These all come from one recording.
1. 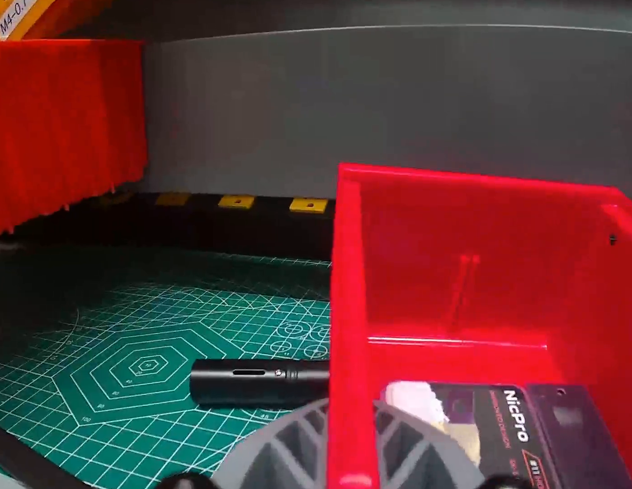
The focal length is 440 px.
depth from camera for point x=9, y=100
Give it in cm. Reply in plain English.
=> Estimated at 16.6 cm.
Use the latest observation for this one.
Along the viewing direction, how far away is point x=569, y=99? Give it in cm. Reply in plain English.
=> 17.7 cm or so.
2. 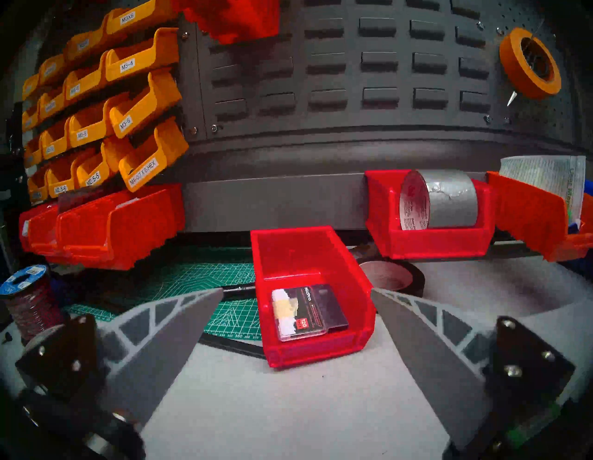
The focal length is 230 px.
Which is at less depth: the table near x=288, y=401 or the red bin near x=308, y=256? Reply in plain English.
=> The table, by the look of it.
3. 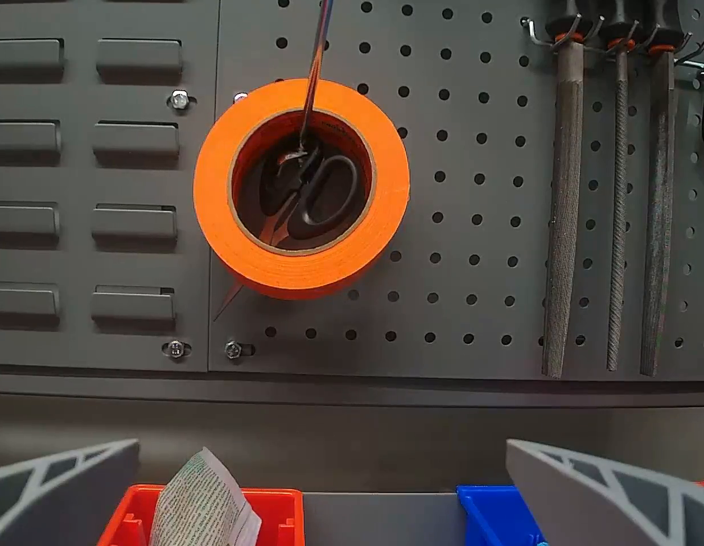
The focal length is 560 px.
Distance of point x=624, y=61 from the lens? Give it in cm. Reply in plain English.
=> Around 33.6 cm.
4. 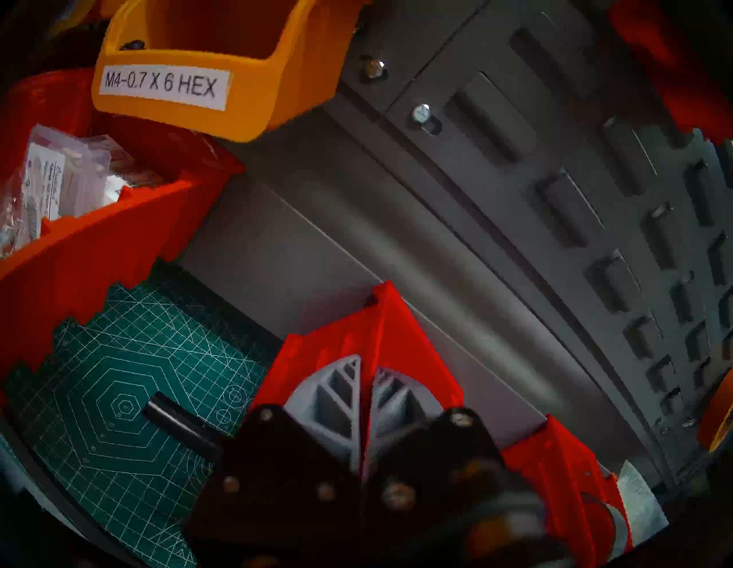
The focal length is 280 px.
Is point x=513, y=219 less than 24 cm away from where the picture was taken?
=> yes
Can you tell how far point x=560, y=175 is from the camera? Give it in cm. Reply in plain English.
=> It's 14.3 cm away.
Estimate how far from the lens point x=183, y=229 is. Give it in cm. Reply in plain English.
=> Its depth is about 13.8 cm.
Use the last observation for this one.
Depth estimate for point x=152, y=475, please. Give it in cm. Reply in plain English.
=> It's about 13.9 cm away.
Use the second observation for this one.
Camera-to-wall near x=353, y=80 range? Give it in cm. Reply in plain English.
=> Close to 28.9 cm.
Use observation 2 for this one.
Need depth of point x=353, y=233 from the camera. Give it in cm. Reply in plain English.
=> Its depth is about 42.3 cm.
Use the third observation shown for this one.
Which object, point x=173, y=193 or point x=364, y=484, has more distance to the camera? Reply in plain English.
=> Point x=364, y=484, by depth.
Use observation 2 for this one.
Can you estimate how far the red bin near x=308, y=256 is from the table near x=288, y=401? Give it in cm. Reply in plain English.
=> Straight line: 16.9 cm.
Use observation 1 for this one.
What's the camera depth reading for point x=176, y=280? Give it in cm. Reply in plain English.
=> Around 33.4 cm.
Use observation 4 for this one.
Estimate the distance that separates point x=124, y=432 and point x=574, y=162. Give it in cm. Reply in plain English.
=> The distance is about 31.4 cm.
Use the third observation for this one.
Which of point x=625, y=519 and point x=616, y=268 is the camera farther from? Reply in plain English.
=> Farther: point x=616, y=268
